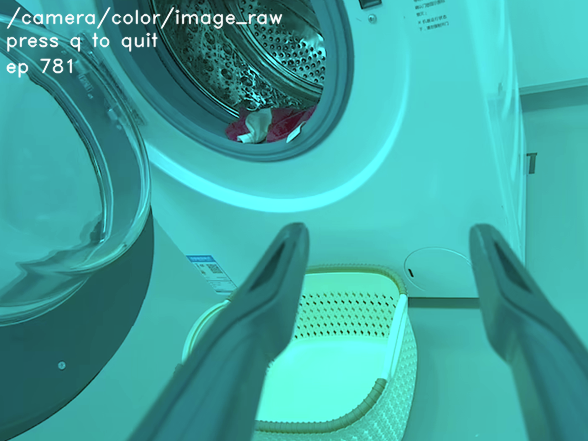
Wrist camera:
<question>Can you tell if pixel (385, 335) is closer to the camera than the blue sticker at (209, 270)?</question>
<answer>Yes</answer>
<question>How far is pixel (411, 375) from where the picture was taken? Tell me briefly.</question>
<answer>Estimated at 49.9 centimeters.</answer>
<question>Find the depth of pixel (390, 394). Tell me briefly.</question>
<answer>Approximately 43.6 centimeters.</answer>
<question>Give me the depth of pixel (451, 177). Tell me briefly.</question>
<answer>Around 47.5 centimeters.</answer>
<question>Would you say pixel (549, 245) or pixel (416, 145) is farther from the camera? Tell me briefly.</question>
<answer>Pixel (549, 245) is farther.</answer>
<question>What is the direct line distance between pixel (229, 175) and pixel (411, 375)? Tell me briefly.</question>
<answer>38.6 centimeters</answer>
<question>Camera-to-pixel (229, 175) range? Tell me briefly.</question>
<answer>Maybe 64.7 centimeters.</answer>
